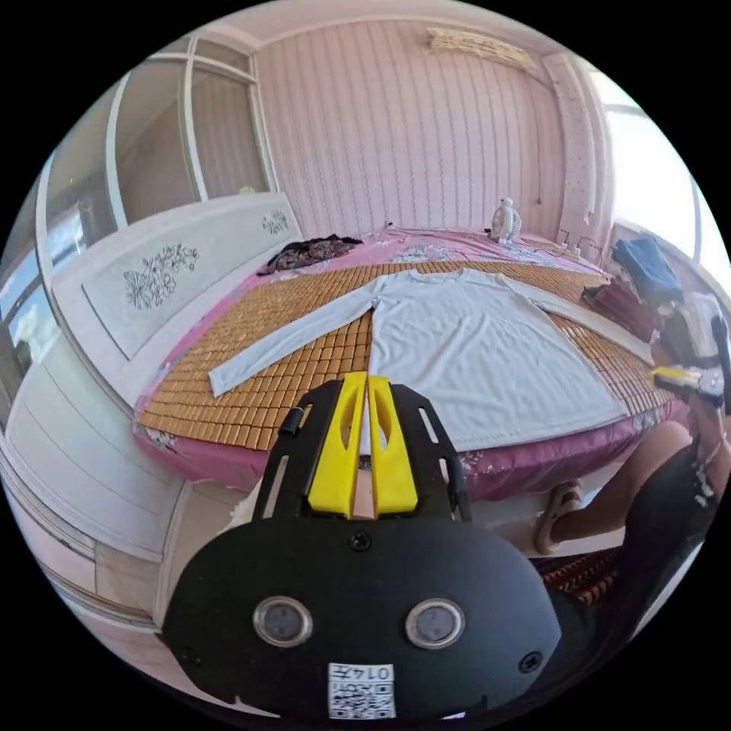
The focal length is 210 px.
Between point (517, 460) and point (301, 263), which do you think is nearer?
point (517, 460)

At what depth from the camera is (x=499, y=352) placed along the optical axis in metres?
0.408

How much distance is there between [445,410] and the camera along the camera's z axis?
0.336 meters

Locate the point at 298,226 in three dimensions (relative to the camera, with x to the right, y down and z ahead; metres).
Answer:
(-0.702, -1.455, 1.796)

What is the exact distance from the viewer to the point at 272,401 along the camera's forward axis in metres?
0.408

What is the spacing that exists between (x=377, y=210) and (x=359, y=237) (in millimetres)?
376

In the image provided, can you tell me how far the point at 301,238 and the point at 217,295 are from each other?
122.4cm

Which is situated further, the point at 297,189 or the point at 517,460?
the point at 297,189

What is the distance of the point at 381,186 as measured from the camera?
153.4cm

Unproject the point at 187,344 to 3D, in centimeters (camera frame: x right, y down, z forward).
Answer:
(-81.7, -12.3, 75.7)

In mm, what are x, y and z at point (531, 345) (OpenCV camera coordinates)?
(373, -61, 409)

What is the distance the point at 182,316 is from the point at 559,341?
1461mm

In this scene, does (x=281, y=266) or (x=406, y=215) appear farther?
(x=406, y=215)

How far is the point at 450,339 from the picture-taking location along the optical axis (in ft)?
1.524

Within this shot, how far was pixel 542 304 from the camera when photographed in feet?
1.785

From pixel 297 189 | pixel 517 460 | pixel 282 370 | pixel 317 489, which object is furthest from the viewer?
pixel 297 189

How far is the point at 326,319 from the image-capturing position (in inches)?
24.27

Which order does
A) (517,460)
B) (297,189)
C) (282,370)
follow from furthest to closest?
1. (297,189)
2. (282,370)
3. (517,460)

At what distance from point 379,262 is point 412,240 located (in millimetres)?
578

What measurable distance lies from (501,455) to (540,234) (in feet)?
8.476

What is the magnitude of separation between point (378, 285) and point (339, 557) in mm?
754

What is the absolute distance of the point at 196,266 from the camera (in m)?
0.845

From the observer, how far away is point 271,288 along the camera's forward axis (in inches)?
39.32
